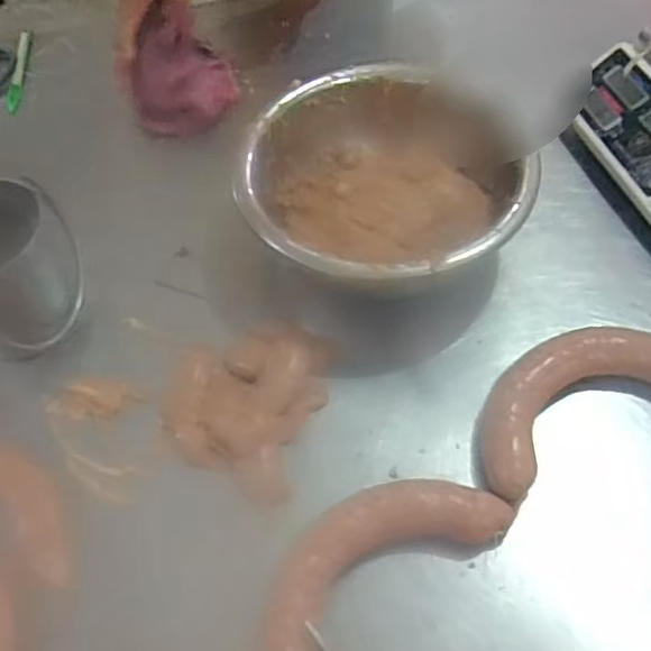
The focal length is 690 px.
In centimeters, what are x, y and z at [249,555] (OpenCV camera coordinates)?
(-6.2, 18.9, 56.7)

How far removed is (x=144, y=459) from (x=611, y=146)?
1.890 feet

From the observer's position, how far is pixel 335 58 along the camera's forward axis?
1000 millimetres

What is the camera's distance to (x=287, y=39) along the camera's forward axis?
98.5 centimetres

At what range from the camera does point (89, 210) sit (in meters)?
0.861

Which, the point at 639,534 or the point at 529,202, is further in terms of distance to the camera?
the point at 529,202

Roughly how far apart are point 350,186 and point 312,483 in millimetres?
309

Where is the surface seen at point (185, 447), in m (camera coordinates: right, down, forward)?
(-0.122, 0.106, 0.602)

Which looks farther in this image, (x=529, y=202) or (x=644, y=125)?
(x=644, y=125)

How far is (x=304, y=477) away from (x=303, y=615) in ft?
0.407

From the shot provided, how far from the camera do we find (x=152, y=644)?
1.754 feet

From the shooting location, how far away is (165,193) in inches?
34.91

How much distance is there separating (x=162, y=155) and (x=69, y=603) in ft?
1.802

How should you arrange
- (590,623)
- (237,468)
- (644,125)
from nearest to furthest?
(590,623) < (237,468) < (644,125)

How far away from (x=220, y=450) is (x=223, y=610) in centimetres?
12.8

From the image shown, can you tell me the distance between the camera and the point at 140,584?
1.806 ft

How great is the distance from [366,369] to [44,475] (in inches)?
11.80

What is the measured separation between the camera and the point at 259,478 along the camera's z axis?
59.0 centimetres

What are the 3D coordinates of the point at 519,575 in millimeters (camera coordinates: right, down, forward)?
(150, 194, 535)

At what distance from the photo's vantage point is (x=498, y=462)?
0.561 m

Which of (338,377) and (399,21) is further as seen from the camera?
(399,21)

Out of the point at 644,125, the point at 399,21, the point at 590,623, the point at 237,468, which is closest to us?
the point at 590,623

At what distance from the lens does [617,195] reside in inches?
28.66
